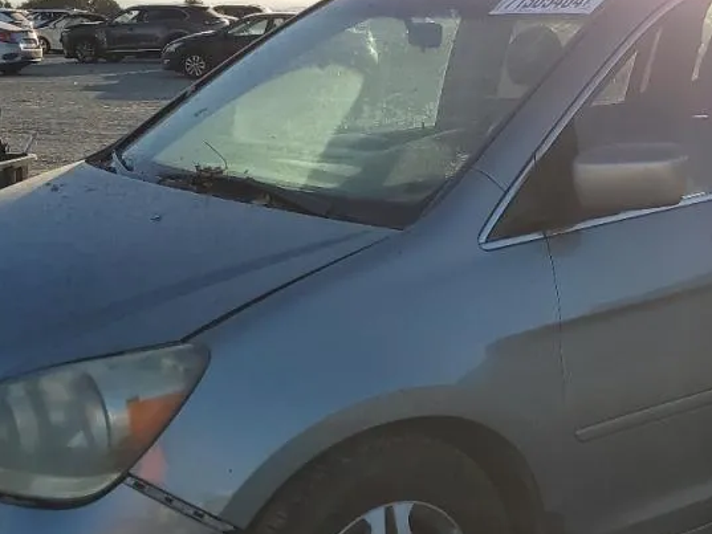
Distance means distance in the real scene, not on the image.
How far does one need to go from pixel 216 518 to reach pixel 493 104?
4.44 feet

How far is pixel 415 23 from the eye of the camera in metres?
4.09

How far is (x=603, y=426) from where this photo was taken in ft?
10.7

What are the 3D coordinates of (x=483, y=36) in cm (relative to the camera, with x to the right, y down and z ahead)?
(36, -64, 379)

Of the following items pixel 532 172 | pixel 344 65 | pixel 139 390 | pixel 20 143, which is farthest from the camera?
pixel 20 143

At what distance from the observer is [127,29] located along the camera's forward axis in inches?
1420

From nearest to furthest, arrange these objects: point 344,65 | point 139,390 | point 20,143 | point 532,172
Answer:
point 139,390 → point 532,172 → point 344,65 → point 20,143

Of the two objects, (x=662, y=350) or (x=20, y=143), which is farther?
(x=20, y=143)

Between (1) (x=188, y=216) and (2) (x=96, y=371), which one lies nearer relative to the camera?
(2) (x=96, y=371)

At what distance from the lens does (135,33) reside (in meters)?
36.1

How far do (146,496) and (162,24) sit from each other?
34.5 meters

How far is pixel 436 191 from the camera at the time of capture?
321 cm

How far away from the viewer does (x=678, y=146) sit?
324 centimetres

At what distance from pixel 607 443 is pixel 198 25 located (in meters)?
33.2

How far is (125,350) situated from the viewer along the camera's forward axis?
277cm

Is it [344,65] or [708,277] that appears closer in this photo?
[708,277]

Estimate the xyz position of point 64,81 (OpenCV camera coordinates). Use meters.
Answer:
(-5.93, -3.78, 28.87)

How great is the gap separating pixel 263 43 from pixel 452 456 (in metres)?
1.98

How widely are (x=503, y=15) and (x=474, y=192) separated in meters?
0.81

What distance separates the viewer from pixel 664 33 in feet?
12.3

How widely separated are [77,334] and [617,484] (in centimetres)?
137

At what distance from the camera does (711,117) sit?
3.69m

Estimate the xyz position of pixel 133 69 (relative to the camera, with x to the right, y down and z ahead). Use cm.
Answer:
(-529, -472, 3361)
